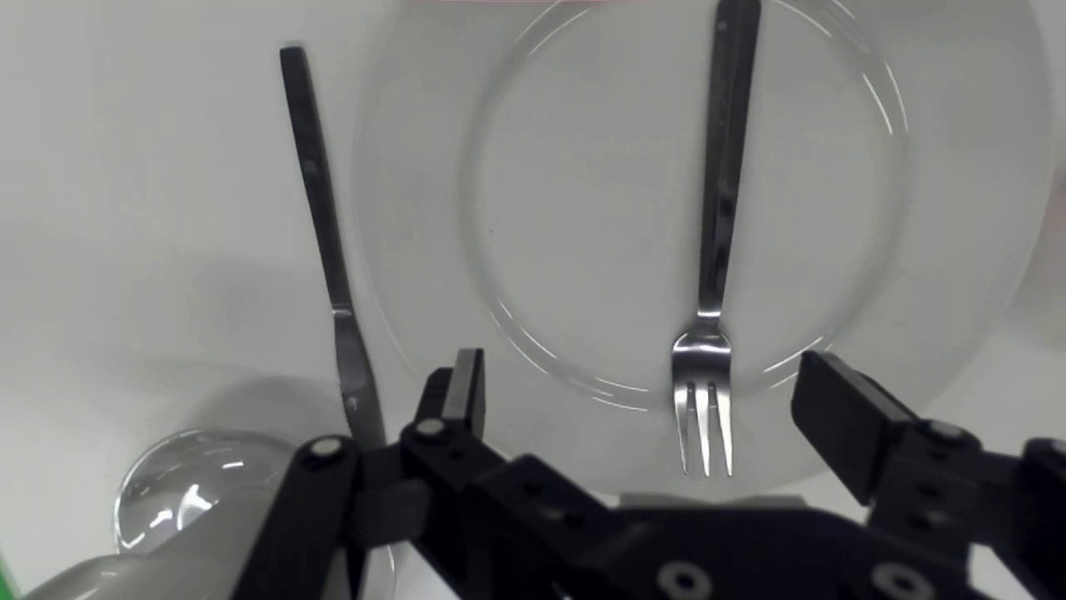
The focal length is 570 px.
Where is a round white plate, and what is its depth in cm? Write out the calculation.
Location: (527, 173)
Endpoints: (360, 249), (1031, 249)
Apparent span = 1031 - 360 = 671 px
Real span ≈ 28.0 cm
Depth = focal length · real span / apparent span = 570 · 28.0 / 671 = 23.8 cm
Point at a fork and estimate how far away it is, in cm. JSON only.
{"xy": [701, 357], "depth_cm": 25.1}
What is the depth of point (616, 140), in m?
0.233
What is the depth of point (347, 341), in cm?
27.2
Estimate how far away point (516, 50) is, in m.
0.227
